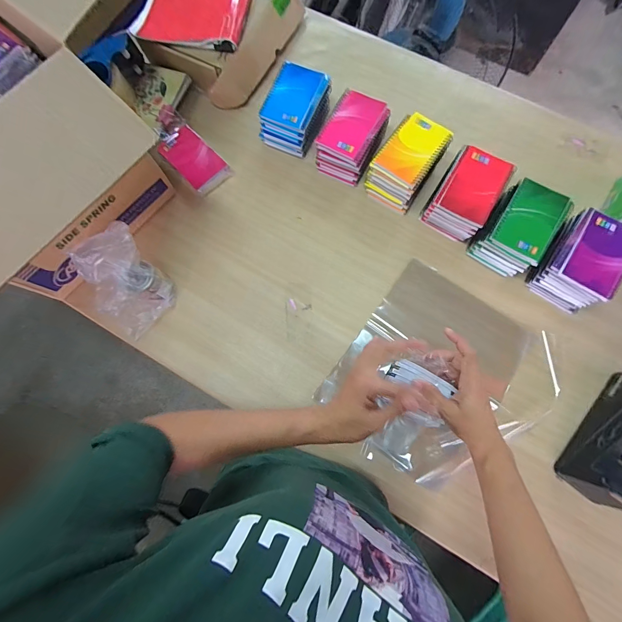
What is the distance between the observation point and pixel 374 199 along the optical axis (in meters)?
0.682

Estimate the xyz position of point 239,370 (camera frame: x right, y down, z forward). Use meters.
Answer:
(-0.133, 0.110, 0.611)

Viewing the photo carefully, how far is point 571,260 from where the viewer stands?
55.8 centimetres

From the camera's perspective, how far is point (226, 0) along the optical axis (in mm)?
747

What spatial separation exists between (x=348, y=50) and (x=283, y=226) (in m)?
0.464

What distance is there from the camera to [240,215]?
69.2 centimetres

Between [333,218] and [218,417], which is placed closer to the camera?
[218,417]

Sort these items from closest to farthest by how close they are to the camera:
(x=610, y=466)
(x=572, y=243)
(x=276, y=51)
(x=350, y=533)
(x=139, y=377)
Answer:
(x=350, y=533) → (x=610, y=466) → (x=572, y=243) → (x=276, y=51) → (x=139, y=377)

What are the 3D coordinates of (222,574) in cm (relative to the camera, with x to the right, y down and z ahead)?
(-5.1, 15.2, 19.0)

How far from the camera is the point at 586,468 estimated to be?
0.515 meters

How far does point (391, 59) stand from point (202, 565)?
0.961 m

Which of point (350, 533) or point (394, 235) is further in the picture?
point (394, 235)

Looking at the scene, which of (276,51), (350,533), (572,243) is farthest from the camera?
(276,51)

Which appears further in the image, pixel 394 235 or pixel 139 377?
pixel 139 377

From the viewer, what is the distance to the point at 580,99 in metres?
1.996

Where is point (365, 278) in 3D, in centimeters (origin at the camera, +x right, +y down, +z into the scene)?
(10.7, -6.3, 64.5)

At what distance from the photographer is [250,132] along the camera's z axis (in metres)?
0.727

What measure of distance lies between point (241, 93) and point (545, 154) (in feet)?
2.200

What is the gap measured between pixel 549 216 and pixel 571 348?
0.798 ft

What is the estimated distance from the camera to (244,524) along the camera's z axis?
221mm

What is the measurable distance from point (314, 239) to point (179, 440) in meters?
0.439

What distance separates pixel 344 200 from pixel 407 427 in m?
0.459

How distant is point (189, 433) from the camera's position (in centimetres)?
38.5
